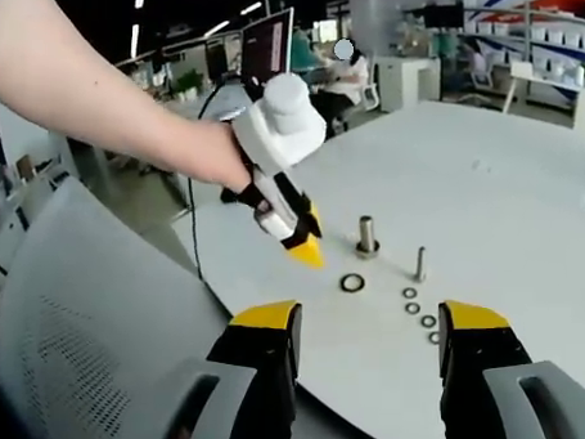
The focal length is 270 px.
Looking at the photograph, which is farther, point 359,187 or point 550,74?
point 550,74

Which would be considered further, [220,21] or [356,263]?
[220,21]

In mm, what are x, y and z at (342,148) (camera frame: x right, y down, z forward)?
(140, -201, 749)

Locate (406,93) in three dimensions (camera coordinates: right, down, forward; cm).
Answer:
(145.1, -165.2, 306.3)

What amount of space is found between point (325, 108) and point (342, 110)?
15.5 cm

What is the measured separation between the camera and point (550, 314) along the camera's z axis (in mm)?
209

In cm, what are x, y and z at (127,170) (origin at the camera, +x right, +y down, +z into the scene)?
(-255.6, -62.2, 356.2)

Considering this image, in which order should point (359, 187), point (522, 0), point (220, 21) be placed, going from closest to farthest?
point (359, 187) → point (522, 0) → point (220, 21)

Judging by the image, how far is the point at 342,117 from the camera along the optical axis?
2.30 m

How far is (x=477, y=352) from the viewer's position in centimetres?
6.2

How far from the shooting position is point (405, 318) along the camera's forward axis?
293 mm

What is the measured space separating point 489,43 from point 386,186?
5.22 m

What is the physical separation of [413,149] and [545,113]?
14.465 feet

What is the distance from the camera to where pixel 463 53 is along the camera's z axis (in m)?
3.11

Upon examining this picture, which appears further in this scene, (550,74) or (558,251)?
(550,74)

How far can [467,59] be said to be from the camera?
3108mm

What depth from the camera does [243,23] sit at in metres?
4.35

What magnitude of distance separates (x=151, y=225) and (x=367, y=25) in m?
5.59

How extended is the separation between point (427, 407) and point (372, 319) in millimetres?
129

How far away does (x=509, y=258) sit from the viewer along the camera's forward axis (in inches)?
11.97

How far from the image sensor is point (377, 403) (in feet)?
0.72

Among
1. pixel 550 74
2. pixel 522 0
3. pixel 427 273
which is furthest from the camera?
pixel 522 0

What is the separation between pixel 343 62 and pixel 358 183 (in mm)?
2255
